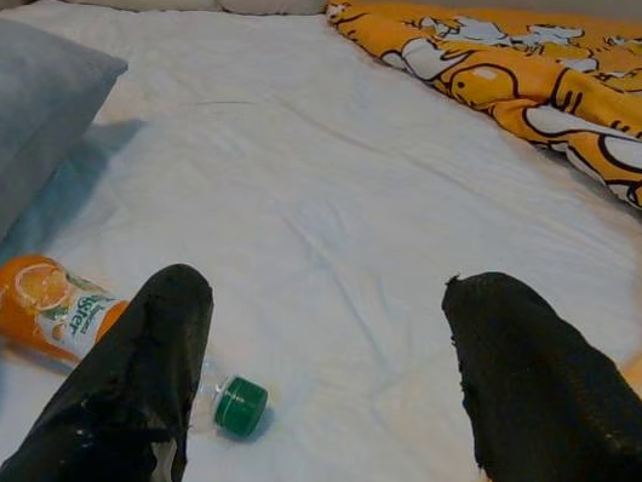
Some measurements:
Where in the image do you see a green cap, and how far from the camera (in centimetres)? <236, 403>, 28.4 cm
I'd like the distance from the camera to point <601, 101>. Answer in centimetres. Approx. 61.9 cm.
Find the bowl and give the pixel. I can't answer that: there isn't a bowl in the photo.
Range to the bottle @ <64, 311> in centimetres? Approx. 29.5 cm.
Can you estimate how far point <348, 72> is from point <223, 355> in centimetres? Approx. 63.7 cm.
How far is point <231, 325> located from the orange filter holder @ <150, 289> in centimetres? This image doesn't seem to have an orange filter holder in it.
